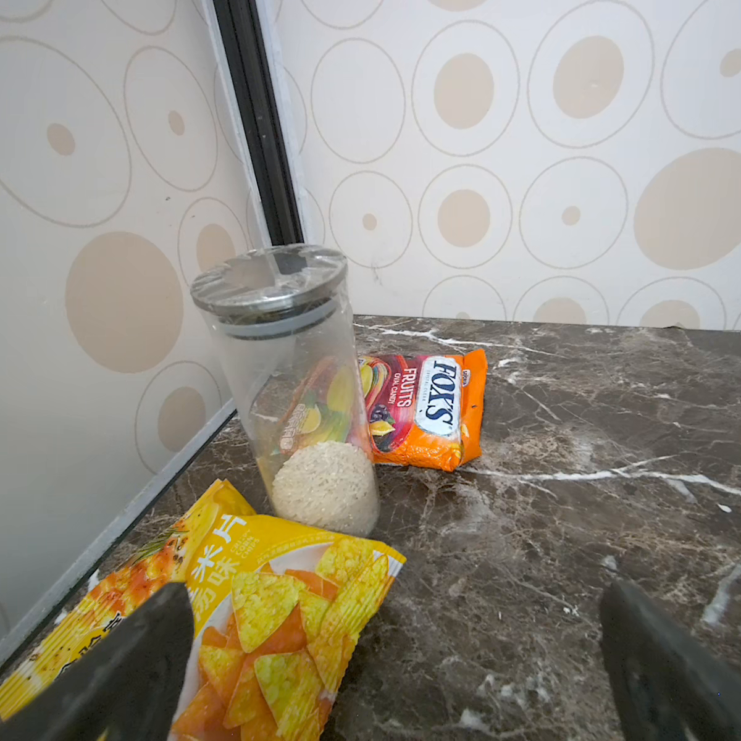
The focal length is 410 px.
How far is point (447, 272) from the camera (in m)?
0.49
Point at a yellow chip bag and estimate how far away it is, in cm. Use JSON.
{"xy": [271, 617], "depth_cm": 17.8}
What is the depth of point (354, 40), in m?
0.40
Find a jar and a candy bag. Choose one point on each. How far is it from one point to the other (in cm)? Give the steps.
Jar: at (297, 397), depth ≈ 19.1 cm
Candy bag: at (420, 411), depth ≈ 29.7 cm
Offset in the image plane ≈ 6.4 cm
Depth offset = 29.7 - 19.1 = 10.6 cm
Straight-line distance = √(offset in the image plane² + depth offset²) = √(6.4² + 10.6²) = 12.4 cm
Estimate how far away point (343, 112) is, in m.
0.44
